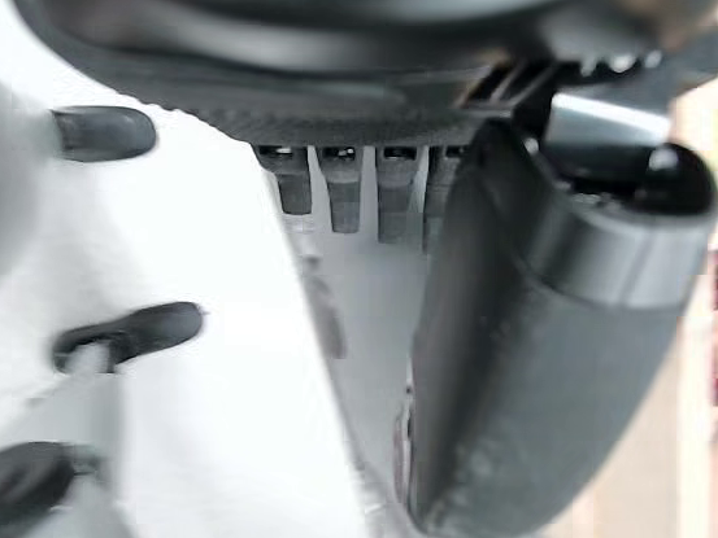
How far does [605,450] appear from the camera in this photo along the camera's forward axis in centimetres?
6.9

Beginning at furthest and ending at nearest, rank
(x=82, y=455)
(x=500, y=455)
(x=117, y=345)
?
(x=117, y=345) > (x=82, y=455) > (x=500, y=455)

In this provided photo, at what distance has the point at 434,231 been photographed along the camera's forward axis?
0.150 meters

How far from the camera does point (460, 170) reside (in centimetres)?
7.0

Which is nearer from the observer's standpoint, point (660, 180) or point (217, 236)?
point (660, 180)

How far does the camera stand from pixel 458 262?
0.223 feet

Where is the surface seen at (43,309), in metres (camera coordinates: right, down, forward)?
(-0.402, 0.051, 0.509)

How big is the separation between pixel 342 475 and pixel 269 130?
771 mm

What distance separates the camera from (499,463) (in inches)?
2.85

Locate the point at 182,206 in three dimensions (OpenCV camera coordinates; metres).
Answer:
(-0.245, -0.087, 0.551)

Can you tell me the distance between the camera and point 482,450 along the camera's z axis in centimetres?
7.2

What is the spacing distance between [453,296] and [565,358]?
0.064 ft

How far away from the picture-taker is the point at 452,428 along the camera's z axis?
0.244 ft

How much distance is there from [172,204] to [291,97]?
54.9 cm

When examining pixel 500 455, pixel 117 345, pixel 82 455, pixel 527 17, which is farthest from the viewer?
pixel 117 345

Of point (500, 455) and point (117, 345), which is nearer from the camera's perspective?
point (500, 455)

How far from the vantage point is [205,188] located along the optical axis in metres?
0.558

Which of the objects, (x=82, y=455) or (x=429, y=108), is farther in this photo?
(x=82, y=455)

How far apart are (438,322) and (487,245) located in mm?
20

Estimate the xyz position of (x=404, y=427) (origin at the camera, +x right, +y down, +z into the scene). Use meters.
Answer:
(0.011, 0.039, 0.097)

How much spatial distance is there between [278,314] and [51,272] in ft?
0.975

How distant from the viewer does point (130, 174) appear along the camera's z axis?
0.522 m

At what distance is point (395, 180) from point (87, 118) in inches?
19.05
